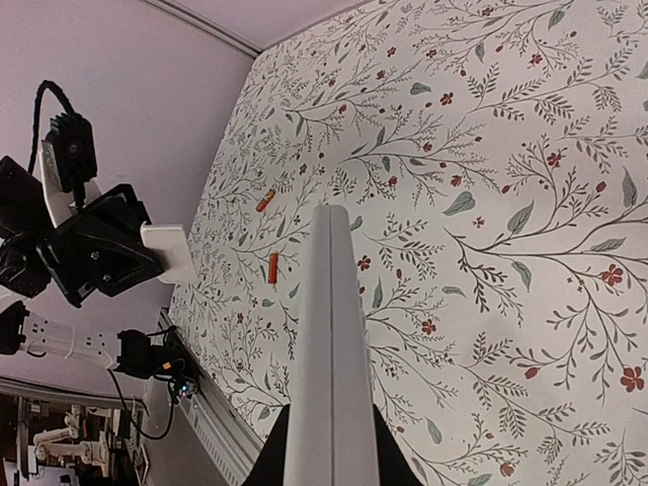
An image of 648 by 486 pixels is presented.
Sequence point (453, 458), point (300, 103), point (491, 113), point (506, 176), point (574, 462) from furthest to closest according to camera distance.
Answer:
point (300, 103) → point (491, 113) → point (506, 176) → point (453, 458) → point (574, 462)

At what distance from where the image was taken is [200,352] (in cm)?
60.3

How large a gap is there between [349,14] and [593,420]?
658 mm

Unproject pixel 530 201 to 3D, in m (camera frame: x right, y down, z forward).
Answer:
(0.168, -0.032, 0.249)

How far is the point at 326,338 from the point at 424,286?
0.248 metres

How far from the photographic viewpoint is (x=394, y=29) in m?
0.428

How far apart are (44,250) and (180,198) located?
638mm

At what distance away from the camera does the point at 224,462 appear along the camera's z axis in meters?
0.466

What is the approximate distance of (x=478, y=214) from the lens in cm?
28.3

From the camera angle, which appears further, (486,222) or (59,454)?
(59,454)

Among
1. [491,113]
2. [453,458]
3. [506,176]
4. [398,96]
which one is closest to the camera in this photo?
[453,458]

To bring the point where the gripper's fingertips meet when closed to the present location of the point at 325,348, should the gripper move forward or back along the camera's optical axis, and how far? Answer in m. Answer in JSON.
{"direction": "back", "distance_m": 0.020}

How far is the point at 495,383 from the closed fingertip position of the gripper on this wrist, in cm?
20.1

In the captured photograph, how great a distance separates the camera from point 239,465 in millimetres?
438

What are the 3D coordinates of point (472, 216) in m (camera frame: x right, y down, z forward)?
(0.130, -0.022, 0.287)

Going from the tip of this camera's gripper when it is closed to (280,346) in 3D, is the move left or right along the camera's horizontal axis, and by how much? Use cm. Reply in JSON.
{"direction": "left", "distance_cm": 6.0}

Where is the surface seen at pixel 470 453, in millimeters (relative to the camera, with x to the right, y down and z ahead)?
(117, 172, 228)

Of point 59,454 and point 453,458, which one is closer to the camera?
point 453,458

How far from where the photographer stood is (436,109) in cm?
34.3

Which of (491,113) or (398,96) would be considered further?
(398,96)

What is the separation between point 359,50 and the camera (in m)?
0.474

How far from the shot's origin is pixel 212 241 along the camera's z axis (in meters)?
0.677

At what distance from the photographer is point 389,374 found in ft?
1.014

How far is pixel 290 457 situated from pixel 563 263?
0.250m

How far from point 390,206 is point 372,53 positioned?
25.4 centimetres

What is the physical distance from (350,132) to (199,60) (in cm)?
58.2

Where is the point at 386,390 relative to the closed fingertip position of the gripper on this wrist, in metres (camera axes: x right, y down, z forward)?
(0.056, 0.089, 0.212)
